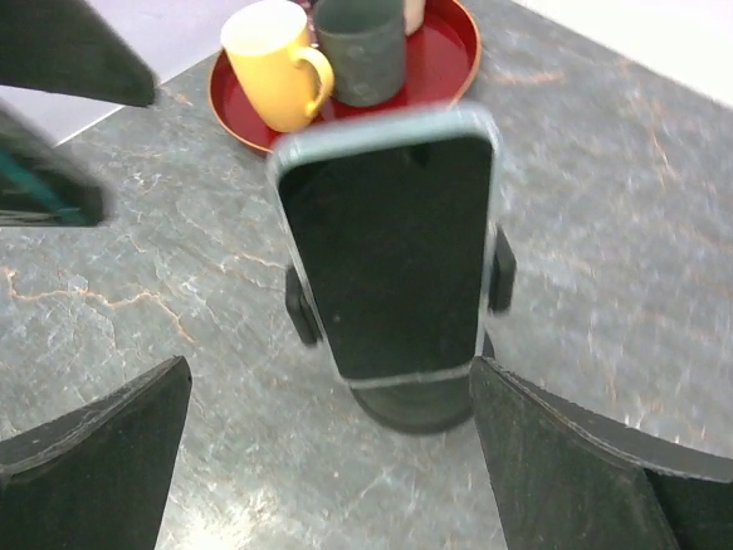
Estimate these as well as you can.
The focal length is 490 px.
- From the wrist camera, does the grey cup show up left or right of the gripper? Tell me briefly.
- My answer: right.
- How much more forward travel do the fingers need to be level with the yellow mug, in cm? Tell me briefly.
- It's 37.7 centimetres.
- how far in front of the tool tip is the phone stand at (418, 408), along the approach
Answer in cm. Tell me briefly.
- Approximately 8.7 centimetres.
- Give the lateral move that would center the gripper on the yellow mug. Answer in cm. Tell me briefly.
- Just about 4.4 centimetres to the left.
